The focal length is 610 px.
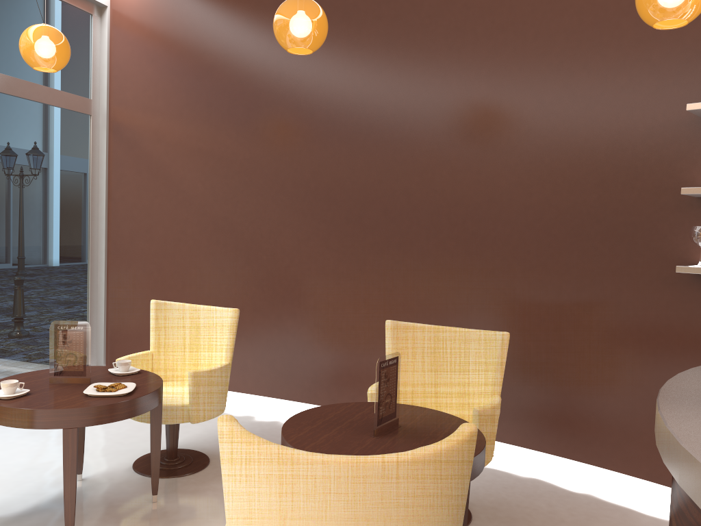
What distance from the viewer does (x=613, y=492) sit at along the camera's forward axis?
370 centimetres

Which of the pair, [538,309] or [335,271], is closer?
[538,309]

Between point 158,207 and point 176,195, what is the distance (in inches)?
8.7

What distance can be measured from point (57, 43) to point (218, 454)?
2.85 meters

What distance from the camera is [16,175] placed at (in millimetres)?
4831

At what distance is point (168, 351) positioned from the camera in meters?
4.17

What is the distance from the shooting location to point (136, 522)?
313 centimetres

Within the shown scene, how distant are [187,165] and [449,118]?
7.77ft

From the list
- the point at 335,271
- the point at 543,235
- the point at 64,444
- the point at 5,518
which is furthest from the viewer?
the point at 335,271

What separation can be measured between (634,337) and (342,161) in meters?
2.44

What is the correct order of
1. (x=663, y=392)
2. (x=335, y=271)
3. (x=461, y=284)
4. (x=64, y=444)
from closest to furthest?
1. (x=663, y=392)
2. (x=64, y=444)
3. (x=461, y=284)
4. (x=335, y=271)

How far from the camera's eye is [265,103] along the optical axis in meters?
5.05

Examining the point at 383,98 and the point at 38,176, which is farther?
the point at 38,176

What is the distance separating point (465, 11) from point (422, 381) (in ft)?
8.51

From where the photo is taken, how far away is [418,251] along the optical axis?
4.52m

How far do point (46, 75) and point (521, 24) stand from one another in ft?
12.5

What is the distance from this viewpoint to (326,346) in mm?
4907

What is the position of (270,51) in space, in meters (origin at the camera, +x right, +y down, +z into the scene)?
(-0.66, -1.74, 5.02)

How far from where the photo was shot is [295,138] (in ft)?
16.3

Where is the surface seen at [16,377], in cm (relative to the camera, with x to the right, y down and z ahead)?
(-182, 62, 330)

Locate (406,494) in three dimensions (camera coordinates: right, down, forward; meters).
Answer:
(0.14, 0.58, 1.53)

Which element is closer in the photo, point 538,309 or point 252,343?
point 538,309

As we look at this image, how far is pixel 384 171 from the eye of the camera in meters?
4.63
